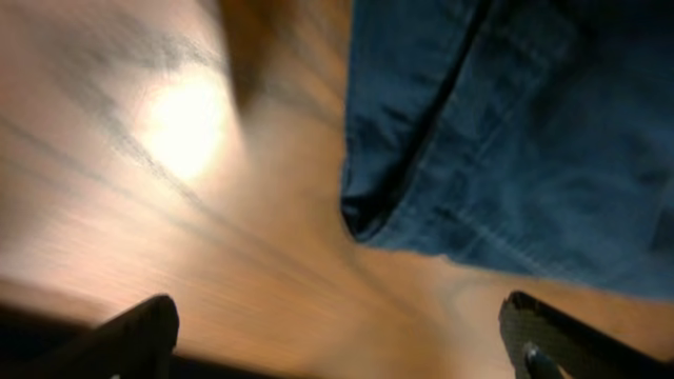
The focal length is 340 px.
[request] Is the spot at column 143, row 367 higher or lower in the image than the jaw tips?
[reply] lower
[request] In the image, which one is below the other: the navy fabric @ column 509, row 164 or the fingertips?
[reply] the fingertips
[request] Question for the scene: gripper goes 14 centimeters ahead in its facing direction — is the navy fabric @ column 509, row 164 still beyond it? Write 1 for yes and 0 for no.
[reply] 0
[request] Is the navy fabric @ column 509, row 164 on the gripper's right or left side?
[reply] right
